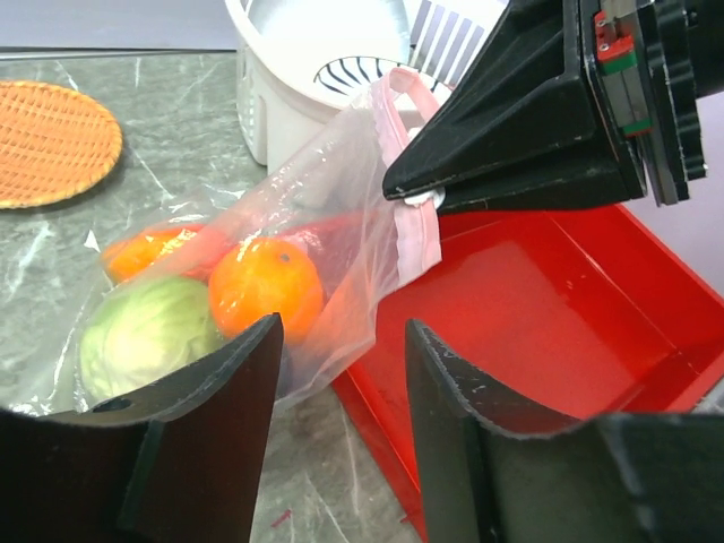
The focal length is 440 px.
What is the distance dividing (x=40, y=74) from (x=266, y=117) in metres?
0.297

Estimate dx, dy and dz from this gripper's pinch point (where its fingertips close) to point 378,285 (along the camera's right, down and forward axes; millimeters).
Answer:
(13, -13, 21)

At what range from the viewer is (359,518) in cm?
32.6

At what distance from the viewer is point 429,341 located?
0.120 m

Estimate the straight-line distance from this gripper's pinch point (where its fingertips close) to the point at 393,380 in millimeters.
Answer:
261

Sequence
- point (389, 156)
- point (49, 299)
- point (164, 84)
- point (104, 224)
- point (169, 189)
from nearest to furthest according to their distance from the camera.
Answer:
point (389, 156)
point (49, 299)
point (104, 224)
point (169, 189)
point (164, 84)

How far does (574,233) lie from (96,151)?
0.572 m

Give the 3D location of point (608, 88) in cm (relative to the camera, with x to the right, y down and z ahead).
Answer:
(6.5, -4.9, 11.5)

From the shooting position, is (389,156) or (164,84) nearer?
(389,156)

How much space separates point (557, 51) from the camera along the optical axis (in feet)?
0.429

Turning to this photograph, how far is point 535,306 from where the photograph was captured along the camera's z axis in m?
0.500

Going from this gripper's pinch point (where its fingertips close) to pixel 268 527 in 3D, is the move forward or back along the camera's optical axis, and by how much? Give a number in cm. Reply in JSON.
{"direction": "forward", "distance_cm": 15.8}

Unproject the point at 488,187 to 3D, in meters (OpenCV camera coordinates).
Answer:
(0.046, -0.031, 0.160)

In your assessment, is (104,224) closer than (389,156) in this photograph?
No

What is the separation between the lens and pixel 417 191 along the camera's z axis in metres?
0.163

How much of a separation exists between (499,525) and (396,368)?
351 mm

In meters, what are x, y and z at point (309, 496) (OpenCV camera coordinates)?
(-0.038, 0.164, 0.326)

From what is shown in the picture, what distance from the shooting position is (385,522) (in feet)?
1.081

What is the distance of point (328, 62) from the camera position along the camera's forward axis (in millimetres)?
552

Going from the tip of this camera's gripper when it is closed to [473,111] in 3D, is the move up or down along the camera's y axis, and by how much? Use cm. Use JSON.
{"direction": "up", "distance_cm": 7.4}

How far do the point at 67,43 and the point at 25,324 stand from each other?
417mm

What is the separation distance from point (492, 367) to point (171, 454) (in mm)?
408

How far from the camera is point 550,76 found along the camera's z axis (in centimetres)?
13.7

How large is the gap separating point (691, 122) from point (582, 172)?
0.032 metres

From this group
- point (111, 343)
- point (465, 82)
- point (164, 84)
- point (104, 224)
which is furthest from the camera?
point (164, 84)

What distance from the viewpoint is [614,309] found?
534 mm

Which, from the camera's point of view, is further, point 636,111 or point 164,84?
point 164,84
